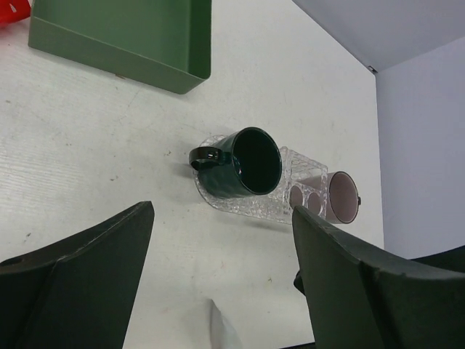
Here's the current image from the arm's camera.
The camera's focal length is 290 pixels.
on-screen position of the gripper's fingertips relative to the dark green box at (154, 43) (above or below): Below
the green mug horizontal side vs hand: Right
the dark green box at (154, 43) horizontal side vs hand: Left
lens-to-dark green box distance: 39.3 cm
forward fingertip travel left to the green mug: 20.9 cm
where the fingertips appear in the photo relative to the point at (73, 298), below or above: Above
